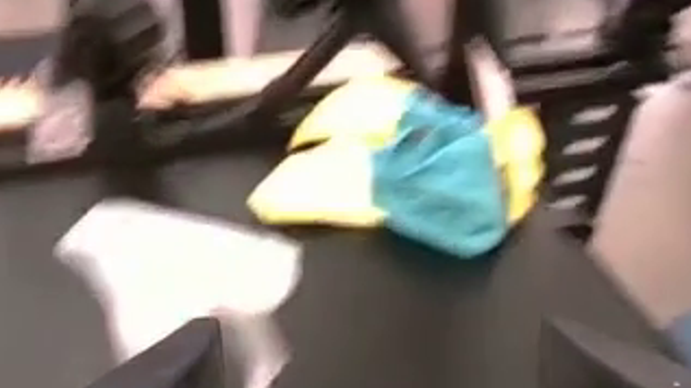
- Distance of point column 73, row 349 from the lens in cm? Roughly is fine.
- 50cm
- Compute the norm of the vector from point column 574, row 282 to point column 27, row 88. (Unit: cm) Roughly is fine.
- 60cm
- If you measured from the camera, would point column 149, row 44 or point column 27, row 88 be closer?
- point column 149, row 44
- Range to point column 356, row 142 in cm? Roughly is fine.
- 65cm
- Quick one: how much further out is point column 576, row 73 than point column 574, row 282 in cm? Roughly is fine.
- 26cm
